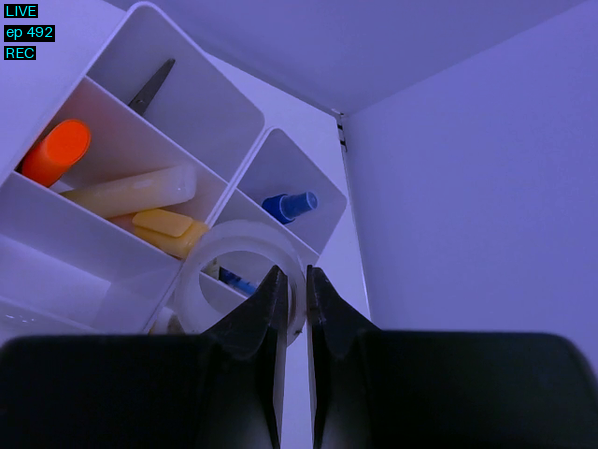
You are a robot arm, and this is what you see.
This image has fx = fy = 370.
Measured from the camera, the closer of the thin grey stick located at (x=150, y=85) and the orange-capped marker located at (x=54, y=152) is the orange-capped marker.
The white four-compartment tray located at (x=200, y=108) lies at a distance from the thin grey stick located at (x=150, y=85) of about 3.2 cm.
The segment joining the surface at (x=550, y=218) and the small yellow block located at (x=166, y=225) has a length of 46.1 cm.
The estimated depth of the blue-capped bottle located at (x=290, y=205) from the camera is 26.0 cm.
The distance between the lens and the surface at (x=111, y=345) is 3.4 cm.
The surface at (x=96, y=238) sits 20.3 cm from the camera.
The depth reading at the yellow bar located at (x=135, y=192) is 20.9 cm.
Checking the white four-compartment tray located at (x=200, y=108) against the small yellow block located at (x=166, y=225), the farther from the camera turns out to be the white four-compartment tray.
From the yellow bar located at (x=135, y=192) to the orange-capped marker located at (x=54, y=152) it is 5.3 cm.
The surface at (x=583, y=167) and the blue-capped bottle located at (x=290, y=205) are 39.2 cm apart.
